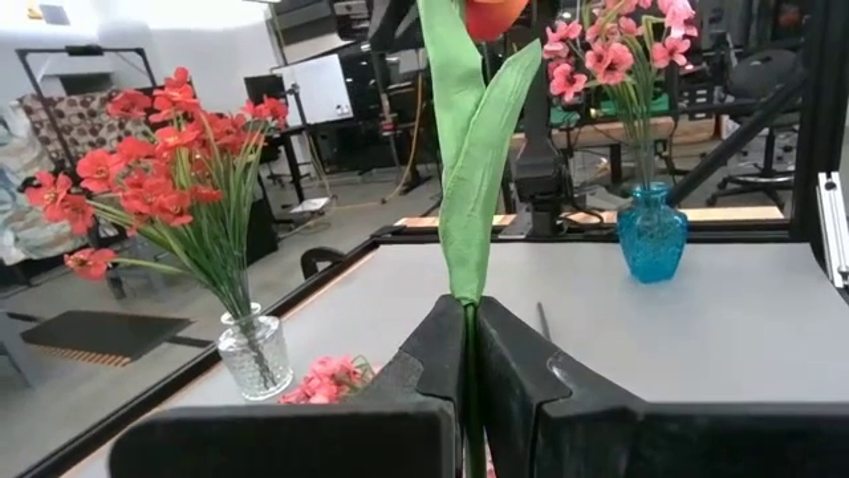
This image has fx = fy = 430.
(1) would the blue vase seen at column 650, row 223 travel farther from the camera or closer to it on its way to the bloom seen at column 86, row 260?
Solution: closer
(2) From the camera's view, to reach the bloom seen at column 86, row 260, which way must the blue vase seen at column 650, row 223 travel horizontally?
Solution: left
